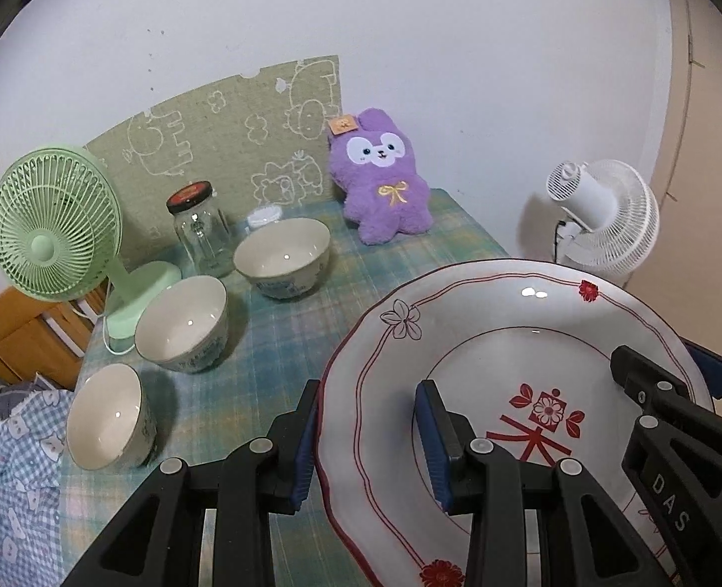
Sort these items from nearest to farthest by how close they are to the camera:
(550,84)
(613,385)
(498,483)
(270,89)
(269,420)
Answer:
1. (498,483)
2. (613,385)
3. (269,420)
4. (270,89)
5. (550,84)

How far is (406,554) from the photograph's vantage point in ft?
0.206

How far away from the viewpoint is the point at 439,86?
0.446m

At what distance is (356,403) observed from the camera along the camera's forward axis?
0.104m

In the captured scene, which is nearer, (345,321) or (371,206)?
(345,321)

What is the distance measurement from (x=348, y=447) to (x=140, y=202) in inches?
22.55

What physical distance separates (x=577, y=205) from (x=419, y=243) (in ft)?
1.150

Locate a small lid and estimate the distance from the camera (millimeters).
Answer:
(265,215), 416 millimeters

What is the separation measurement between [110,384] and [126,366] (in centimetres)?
3.8

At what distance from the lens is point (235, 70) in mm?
351

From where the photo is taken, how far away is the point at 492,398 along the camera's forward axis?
0.123m

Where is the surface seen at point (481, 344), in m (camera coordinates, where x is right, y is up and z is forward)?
(0.059, -0.025, 0.141)

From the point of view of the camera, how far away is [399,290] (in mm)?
141

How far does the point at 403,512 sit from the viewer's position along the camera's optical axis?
0.081 m

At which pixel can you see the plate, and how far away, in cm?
[505, 359], 13.5 cm

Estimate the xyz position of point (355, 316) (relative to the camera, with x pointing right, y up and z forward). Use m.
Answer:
(-0.007, -0.027, 0.358)

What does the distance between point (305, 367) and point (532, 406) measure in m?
0.241

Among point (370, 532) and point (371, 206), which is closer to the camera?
point (370, 532)

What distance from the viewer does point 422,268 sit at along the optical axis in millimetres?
408

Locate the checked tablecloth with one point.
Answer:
(305, 339)
